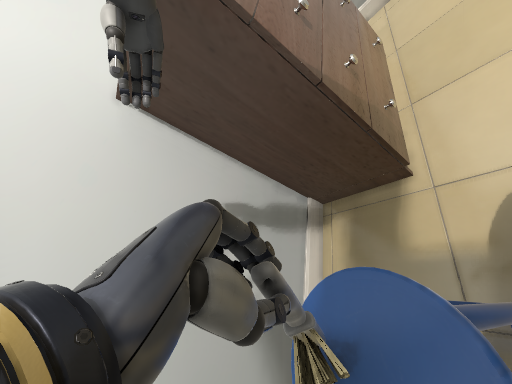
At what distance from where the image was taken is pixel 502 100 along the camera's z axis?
0.647 meters

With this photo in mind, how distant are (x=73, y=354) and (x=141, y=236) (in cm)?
5.8

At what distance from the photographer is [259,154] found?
2.635ft

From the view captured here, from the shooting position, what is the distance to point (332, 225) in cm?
98.2

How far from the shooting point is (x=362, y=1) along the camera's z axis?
131.3 centimetres

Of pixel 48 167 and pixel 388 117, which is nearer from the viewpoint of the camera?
pixel 48 167

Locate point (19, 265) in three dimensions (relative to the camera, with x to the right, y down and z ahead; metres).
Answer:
(-0.485, 0.151, 0.436)

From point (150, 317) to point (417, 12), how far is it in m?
1.608

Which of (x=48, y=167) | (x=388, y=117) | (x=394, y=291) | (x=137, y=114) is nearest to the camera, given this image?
(x=394, y=291)

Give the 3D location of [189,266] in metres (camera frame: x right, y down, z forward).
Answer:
(-0.028, 0.031, 0.090)

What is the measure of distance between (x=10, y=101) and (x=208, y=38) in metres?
0.498

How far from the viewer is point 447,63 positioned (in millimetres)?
834

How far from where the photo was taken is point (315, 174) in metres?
0.861

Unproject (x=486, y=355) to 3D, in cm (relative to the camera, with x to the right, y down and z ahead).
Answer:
(22.9, 16.2, 21.1)

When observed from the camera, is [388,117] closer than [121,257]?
No

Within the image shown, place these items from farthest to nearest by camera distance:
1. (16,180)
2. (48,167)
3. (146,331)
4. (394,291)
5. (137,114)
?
1. (137,114)
2. (48,167)
3. (16,180)
4. (394,291)
5. (146,331)

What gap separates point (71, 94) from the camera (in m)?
0.586

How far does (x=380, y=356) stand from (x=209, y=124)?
68.9 centimetres

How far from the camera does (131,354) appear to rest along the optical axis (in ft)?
0.196

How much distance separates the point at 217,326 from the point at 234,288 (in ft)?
0.058

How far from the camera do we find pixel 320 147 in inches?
28.32

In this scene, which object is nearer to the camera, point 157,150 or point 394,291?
point 394,291

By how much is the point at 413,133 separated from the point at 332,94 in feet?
1.692
